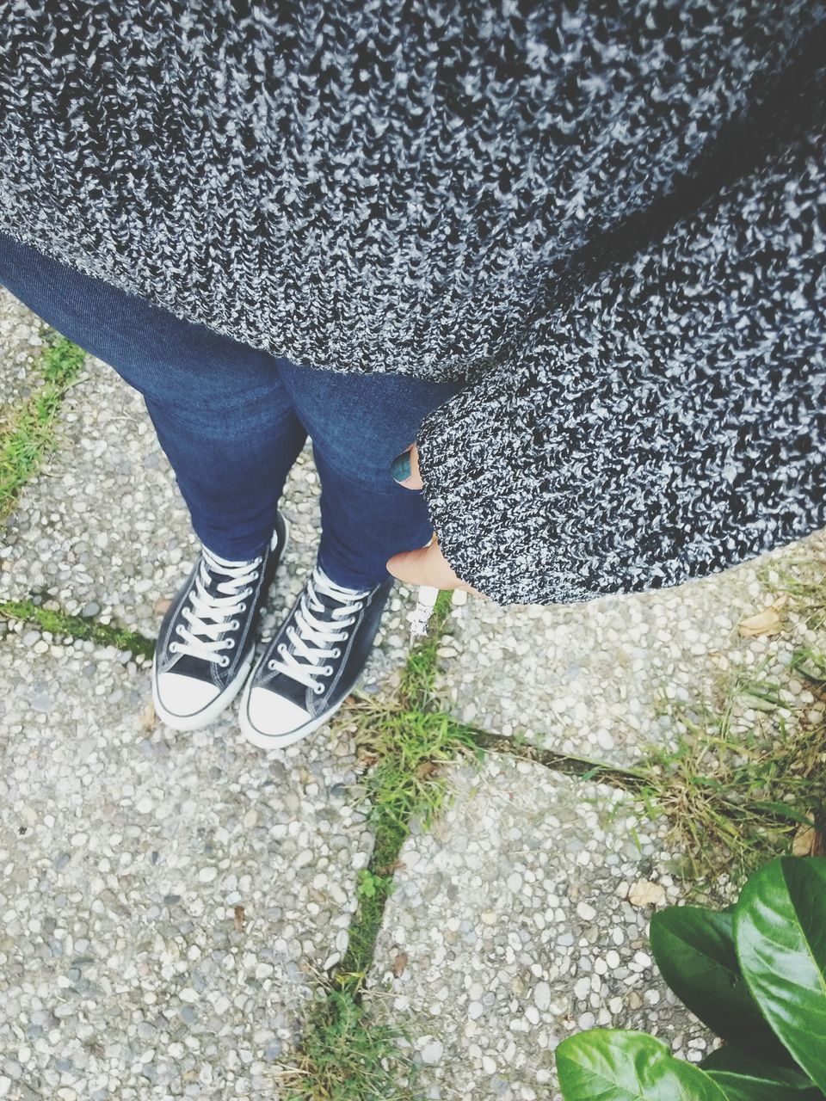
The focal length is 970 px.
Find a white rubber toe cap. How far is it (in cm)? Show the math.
Pixel: (184, 694)
Endpoints: (157, 691), (215, 697)
Size in pixels = √((215 − 157)² + (697 − 691)²) = 58 px
True size ≈ 5.9 cm
Distance = focal length × true size ÷ size in pixels = 970 × 5.9 ÷ 58 = 98.7 cm
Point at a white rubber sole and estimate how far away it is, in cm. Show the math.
Pixel: (223, 697)
Endpoints: (181, 728), (289, 523)
Size in pixels = √((289 − 181)² + (728 − 523)²) = 232 px
True size ≈ 24.0 cm
Distance = focal length × true size ÷ size in pixels = 970 × 24.0 ÷ 232 = 100.3 cm
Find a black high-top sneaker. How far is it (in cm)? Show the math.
Pixel: (212, 636)
Endpoints: (169, 726), (280, 514)
Size in pixels = √((280 − 169)² + (726 − 514)²) = 239 px
True size ≈ 24.7 cm
Distance = focal length × true size ÷ size in pixels = 970 × 24.7 ÷ 239 = 100.2 cm
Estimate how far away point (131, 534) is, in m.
1.09
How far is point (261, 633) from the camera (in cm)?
106.8
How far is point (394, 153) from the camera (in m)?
0.47
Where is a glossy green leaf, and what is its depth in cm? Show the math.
Pixel: (711, 975)
Endpoints: (665, 909), (767, 1057)
Size in pixels = √((767 − 665)² + (1057 − 909)²) = 180 px
True size ≈ 14.3 cm
Distance = focal length × true size ÷ size in pixels = 970 × 14.3 ÷ 180 = 77.1 cm
